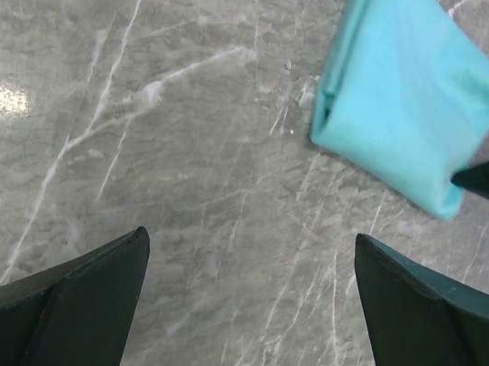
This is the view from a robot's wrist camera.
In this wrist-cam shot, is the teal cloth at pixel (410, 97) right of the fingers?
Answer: Yes
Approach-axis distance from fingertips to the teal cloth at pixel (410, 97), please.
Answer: 8.5 inches
